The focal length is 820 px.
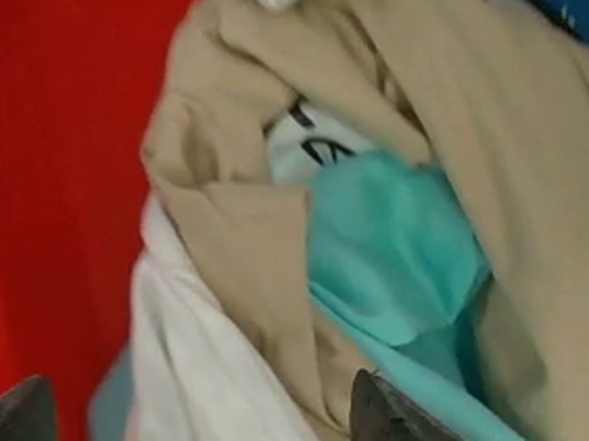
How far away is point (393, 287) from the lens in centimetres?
30.5

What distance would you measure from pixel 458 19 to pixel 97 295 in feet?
0.67

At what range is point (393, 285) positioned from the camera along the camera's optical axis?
1.004ft

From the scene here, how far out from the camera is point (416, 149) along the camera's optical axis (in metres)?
0.31

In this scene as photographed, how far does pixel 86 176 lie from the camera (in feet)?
1.34

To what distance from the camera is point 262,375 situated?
27.9 centimetres

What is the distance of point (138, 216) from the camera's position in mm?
399

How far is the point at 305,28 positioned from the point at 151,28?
0.15 metres

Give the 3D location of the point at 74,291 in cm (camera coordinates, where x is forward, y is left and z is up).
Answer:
(37.8, 10.4, -3.3)

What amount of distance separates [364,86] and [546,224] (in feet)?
0.27

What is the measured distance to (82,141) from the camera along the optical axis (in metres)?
0.41

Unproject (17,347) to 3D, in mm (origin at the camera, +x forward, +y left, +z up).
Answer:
(312, 109, -50)

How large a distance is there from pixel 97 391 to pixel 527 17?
23.3cm

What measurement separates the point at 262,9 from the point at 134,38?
0.14 meters

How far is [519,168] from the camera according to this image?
0.967ft

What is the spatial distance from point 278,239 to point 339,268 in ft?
0.10

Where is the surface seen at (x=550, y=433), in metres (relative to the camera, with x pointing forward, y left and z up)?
(0.300, -0.093, -0.078)

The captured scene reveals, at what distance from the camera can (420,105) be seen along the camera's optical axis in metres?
0.30
